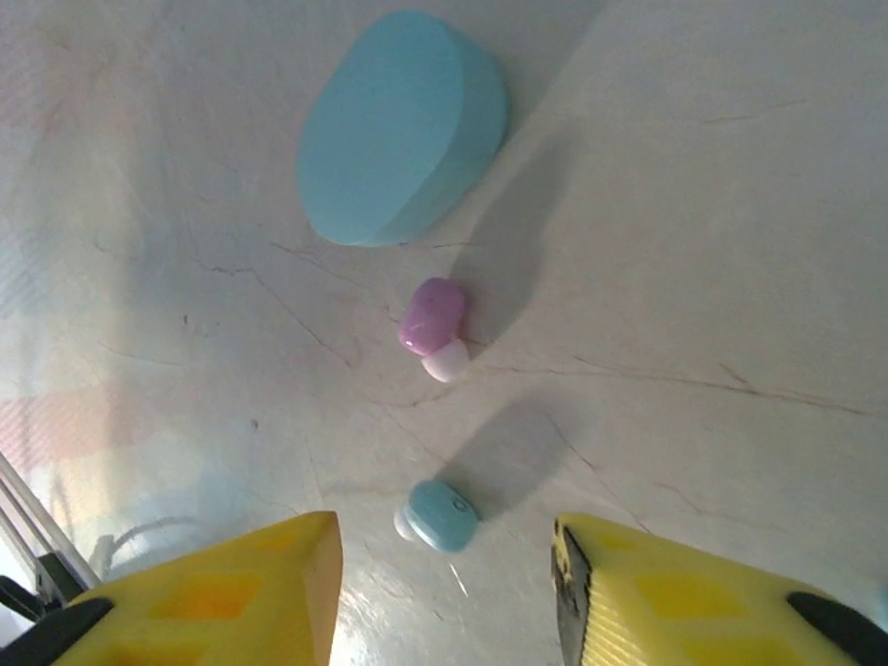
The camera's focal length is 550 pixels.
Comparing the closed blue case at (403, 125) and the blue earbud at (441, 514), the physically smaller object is the blue earbud.
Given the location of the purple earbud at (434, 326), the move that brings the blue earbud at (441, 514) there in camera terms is 0.1 inches left, 2.0 inches up and 0.3 inches back.
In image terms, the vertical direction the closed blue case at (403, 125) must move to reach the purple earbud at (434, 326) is down.
